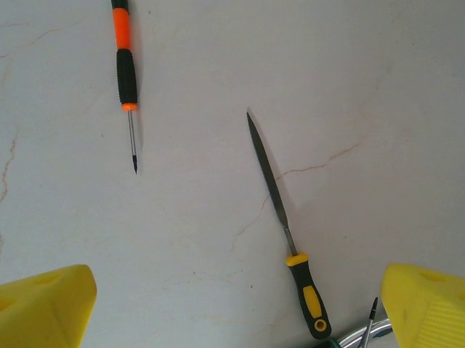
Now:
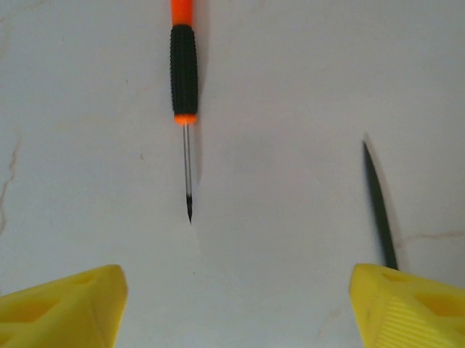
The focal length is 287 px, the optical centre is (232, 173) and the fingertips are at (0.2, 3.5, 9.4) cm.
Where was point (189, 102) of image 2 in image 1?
[130, 96]
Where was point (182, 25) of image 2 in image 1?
[123, 49]
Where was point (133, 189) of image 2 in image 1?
[96, 157]
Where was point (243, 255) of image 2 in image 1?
[174, 194]
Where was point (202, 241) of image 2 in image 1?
[145, 186]
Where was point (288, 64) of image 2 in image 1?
[195, 68]
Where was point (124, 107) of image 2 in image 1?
[89, 104]
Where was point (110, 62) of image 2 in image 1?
[78, 76]
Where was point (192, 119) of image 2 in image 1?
[133, 107]
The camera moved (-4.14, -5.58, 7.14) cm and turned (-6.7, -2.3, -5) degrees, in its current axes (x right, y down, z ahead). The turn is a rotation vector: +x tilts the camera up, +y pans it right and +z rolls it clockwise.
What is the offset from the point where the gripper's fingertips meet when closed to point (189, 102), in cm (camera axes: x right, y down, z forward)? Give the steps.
In image 1: (130, 96)
Lens distortion: small
With the camera's turn undone = (130, 96) rotated by (6.7, 2.3, 5) degrees = (148, 52)
Disparity in y = 52 - 102 = -50 px
Pixels from centre = 52 - 173 = -121 px
Depth = (focal length * move down - pixels from centre * move ahead) / disparity = (287 * (-5.58) - (-121) * 7.14) / (-50) = (-1601.46 - (-863.94)) / (-50) = -737.52 / (-50) = 14.8 cm
Right of the camera = (x - centre x) * depth / focal length = (189 - 232) * 14.8 / 287 = -2.2 cm
Down from the camera = (y - centre y) * depth / focal length = (102 - 173) * 14.8 / 287 = -3.7 cm
From the fingertips = (right, down, depth) - fingertips = (-2.2, -3.7, 14.8) - (0.2, 3.5, 9.4) = (-2.4, -7.2, 5.4) cm
Would closing now pinch that exact spot? no
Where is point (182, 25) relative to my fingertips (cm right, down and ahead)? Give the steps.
In image 1: (123, 49)
Lens distortion: small
With the camera's turn undone = (123, 49) rotated by (6.7, 2.3, 5) degrees = (143, 0)
Disparity in x = 143 - 182 = -39 px
Pixels from centre = 143 - 232 = -89 px
Depth = (focal length * move right - pixels from centre * move ahead) / disparity = (287 * (-4.14) - (-89) * 7.14) / (-39) = (-1188.18 - (-635.46)) / (-39) = -552.72 / (-39) = 14.2 cm
Right of the camera = (x - centre x) * depth / focal length = (182 - 232) * 14.2 / 287 = -2.5 cm
Down from the camera = (y - centre y) * depth / focal length = (25 - 173) * 14.2 / 287 = -7.3 cm
From the fingertips = (right, down, depth) - fingertips = (-2.5, -7.3, 14.2) - (0.2, 3.5, 9.4) = (-2.7, -10.8, 4.8) cm
Would closing now pinch that exact spot? no
